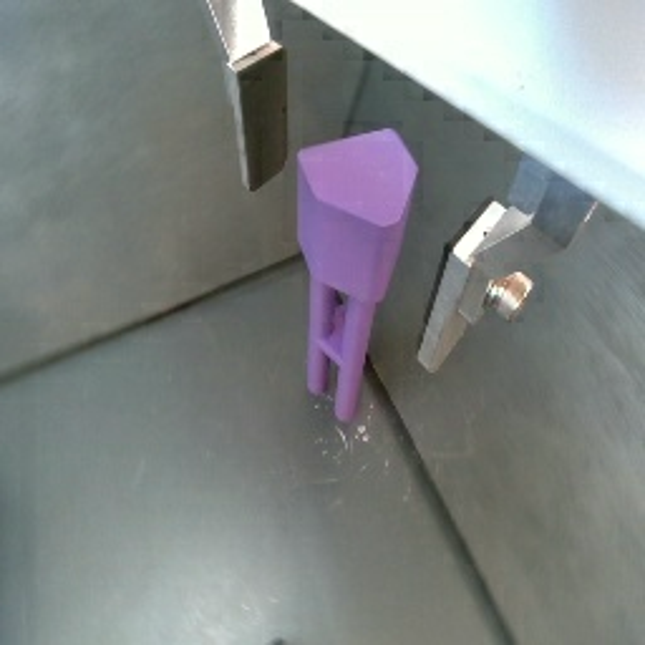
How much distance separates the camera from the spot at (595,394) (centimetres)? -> 21.5 cm
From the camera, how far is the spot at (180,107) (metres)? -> 0.304 m
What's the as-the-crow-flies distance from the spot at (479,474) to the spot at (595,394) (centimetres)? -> 7.3 cm
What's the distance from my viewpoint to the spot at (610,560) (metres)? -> 0.202 m
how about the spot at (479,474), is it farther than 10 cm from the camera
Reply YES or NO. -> YES
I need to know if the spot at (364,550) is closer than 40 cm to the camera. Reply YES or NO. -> YES
